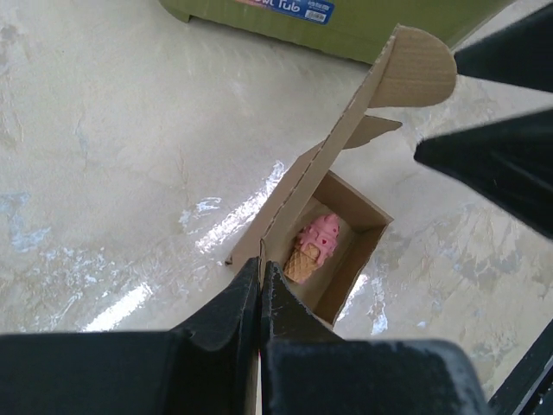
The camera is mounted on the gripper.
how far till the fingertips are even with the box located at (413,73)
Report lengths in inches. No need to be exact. 3 in.
